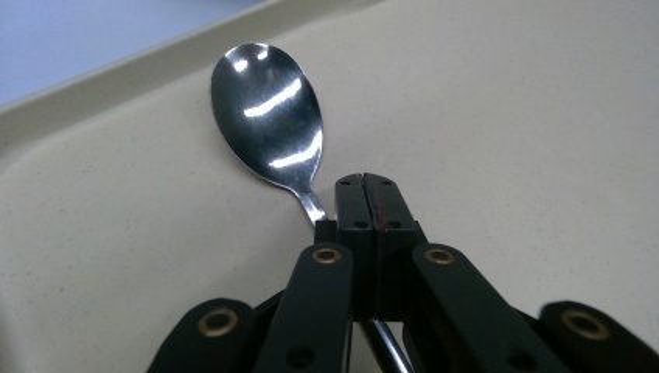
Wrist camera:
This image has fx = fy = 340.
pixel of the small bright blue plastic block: small bright blue plastic block not visible
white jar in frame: no
